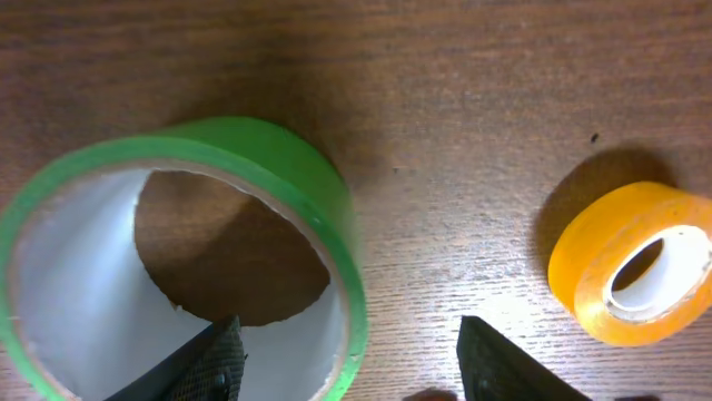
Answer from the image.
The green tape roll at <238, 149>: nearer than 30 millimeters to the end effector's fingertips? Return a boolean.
False

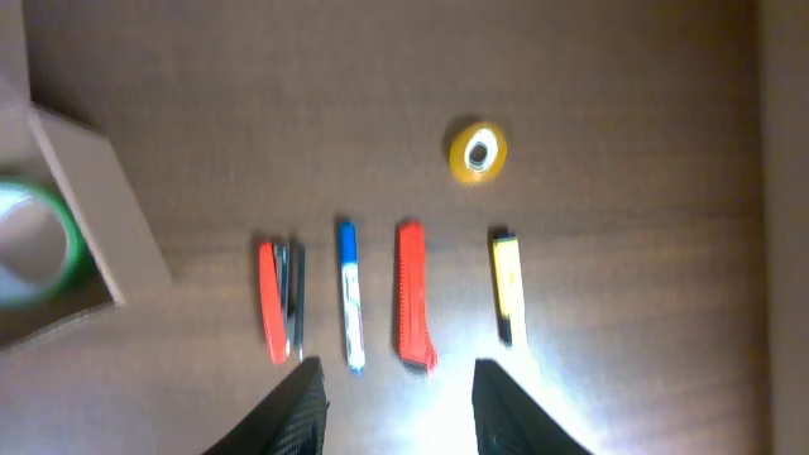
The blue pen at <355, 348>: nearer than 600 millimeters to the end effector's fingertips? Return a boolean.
True

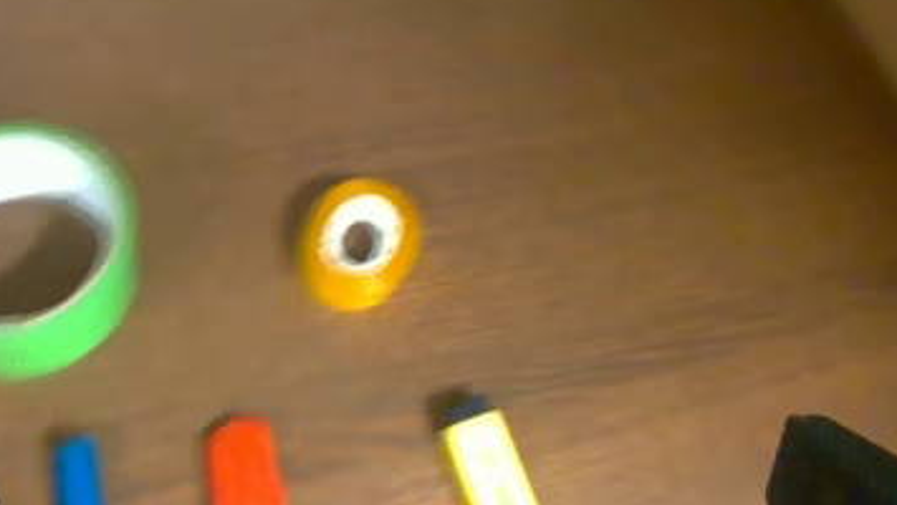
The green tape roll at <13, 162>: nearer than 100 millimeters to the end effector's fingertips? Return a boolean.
False

